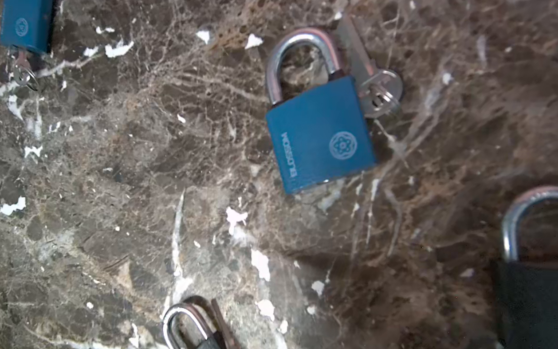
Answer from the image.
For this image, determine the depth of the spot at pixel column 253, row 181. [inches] 5.7
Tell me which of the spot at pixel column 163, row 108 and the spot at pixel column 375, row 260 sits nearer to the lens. spot at pixel column 375, row 260
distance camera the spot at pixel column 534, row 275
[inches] 4.1
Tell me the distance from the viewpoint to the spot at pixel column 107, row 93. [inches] 6.9
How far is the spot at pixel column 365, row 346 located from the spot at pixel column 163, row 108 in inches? 5.9
